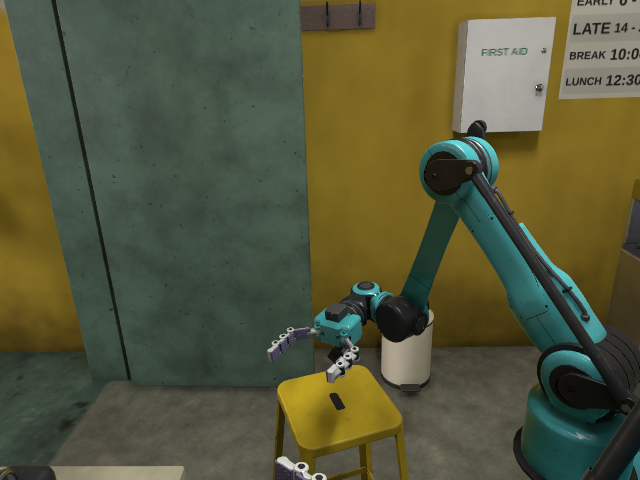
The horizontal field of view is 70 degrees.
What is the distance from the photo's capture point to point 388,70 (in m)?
2.094

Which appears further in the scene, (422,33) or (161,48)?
(422,33)

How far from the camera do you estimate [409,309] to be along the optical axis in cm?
88.2

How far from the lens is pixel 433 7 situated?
2003 millimetres

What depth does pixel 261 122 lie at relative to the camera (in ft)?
6.047

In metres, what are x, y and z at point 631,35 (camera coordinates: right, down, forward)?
(1.377, -0.904, 2.019)

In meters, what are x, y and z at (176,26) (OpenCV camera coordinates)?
(-0.547, -0.814, 1.741)

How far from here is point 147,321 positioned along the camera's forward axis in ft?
7.182

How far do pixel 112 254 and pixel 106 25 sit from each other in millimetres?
956

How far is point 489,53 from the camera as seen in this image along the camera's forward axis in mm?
1922

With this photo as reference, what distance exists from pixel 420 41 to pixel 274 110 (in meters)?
0.769

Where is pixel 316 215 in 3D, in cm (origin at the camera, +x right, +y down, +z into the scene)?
(-1.8, -12.5, 233.5)

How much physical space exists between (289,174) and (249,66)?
447 mm

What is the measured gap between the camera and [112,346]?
2299mm

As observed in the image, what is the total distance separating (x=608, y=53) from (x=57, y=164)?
249.0cm

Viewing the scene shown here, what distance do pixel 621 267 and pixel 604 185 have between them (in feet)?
1.334

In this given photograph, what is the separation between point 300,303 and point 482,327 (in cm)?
109.2

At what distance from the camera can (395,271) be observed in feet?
7.967

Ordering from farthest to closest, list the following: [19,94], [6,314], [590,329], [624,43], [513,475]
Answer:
[6,314] → [19,94] → [624,43] → [513,475] → [590,329]

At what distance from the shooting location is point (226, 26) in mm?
1731

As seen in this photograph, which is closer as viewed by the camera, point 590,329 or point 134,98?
point 590,329

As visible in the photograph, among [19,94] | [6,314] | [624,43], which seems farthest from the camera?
[6,314]

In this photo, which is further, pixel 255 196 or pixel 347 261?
pixel 347 261
